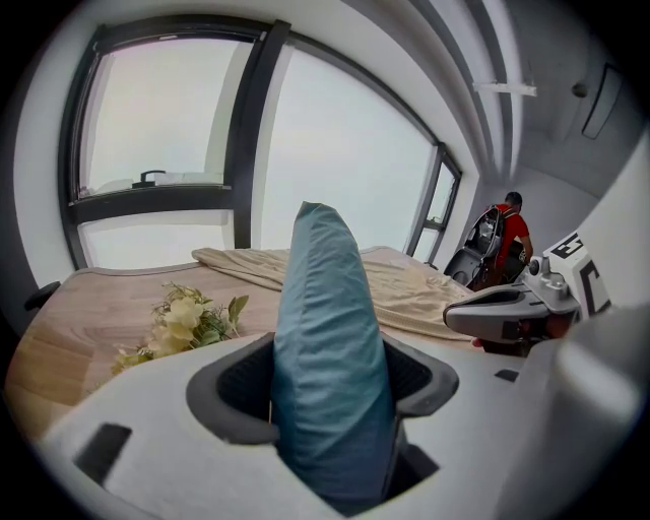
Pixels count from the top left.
How far does the camera sit from point column 359, row 337 in cm? Digits only.
8.0
Where along the depth axis is the teal folded umbrella at column 327, row 326, counting from the camera in cm? Digits only.
8.1
Depth of point column 397, row 302 from the viewer in cm? Digits only.
35.0
